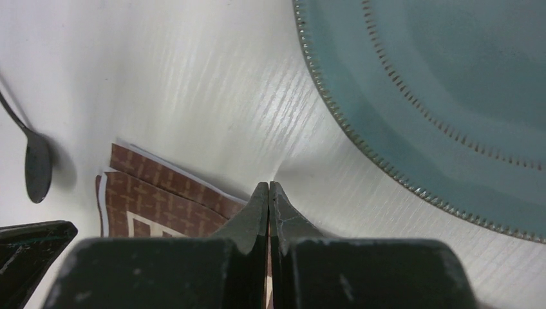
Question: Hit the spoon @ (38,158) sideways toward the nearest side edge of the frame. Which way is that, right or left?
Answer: Left

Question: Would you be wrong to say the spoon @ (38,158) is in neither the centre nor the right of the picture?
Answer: No

